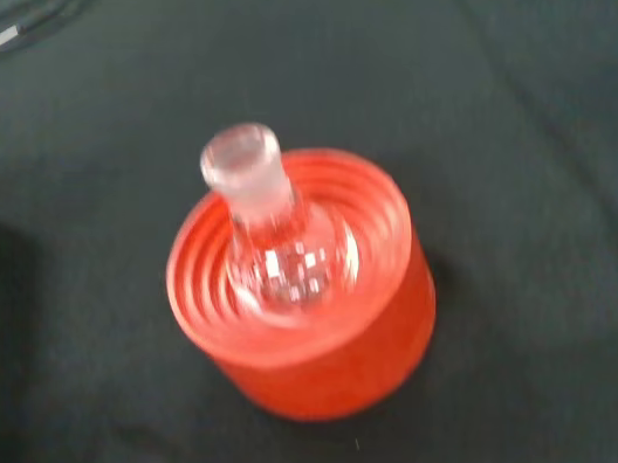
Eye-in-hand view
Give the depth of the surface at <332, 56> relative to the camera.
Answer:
398 millimeters.
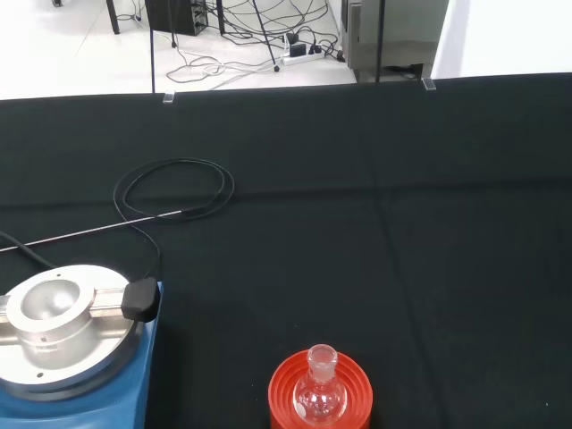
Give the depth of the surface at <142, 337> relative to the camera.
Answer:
543 millimeters.
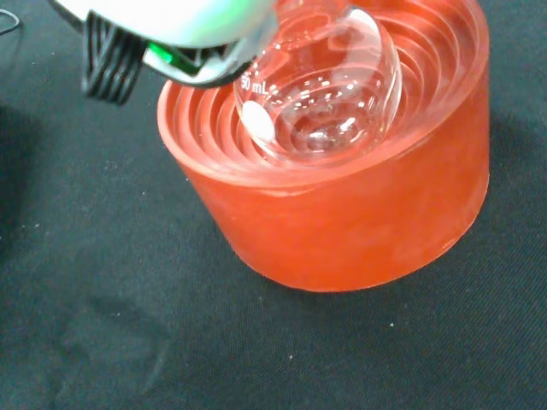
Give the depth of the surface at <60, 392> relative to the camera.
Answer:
164 millimeters.
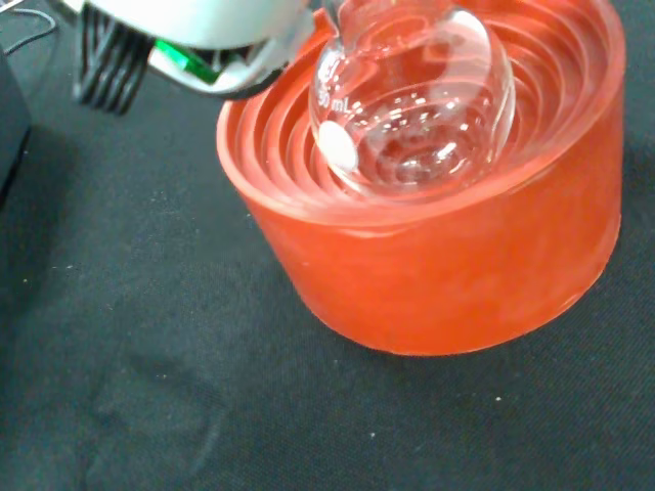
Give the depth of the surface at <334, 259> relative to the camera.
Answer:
133 millimeters.
